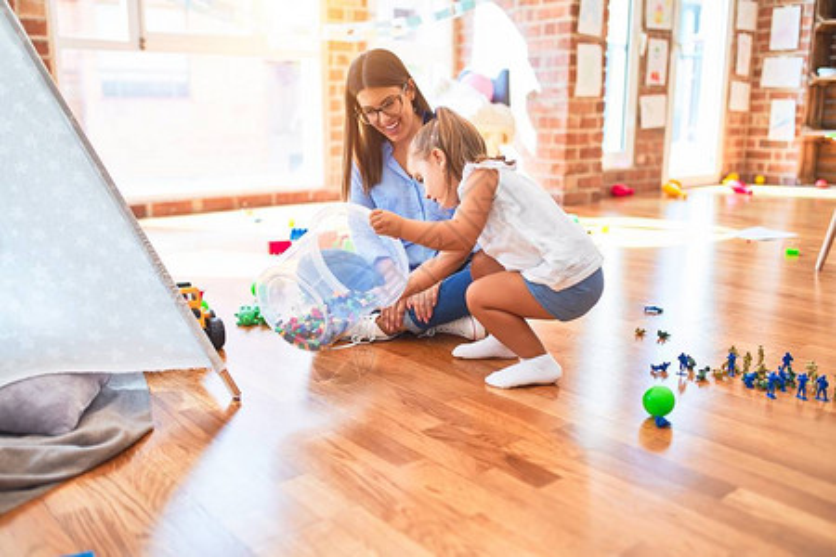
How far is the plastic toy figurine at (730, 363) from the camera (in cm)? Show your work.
Endpoints: (732, 345), (731, 377)
Real size: about 5.8 cm
Size in the image = sqrt((732 - 731)^2 + (377 - 345)^2) = 32 px
Focal length: about 770 px
Depth = focal length * real size / size in the image = 770 * 5.8 / 32 = 139.6 cm
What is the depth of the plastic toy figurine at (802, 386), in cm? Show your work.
Endpoints: (802, 373), (802, 400)
Real size: about 4.7 cm
Size in the image = 400 - 373 = 27 px
Depth = focal length * real size / size in the image = 770 * 4.7 / 27 = 134.0 cm
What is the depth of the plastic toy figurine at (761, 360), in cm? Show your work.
Endpoints: (759, 345), (762, 375)
Real size: about 5.3 cm
Size in the image = sqrt((762 - 759)^2 + (375 - 345)^2) = 30 px
Depth = focal length * real size / size in the image = 770 * 5.3 / 30 = 136.0 cm
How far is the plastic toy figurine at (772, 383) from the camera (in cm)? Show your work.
Endpoints: (772, 371), (771, 398)
Real size: about 4.6 cm
Size in the image = sqrt((772 - 771)^2 + (398 - 371)^2) = 27 px
Depth = focal length * real size / size in the image = 770 * 4.6 / 27 = 131.2 cm
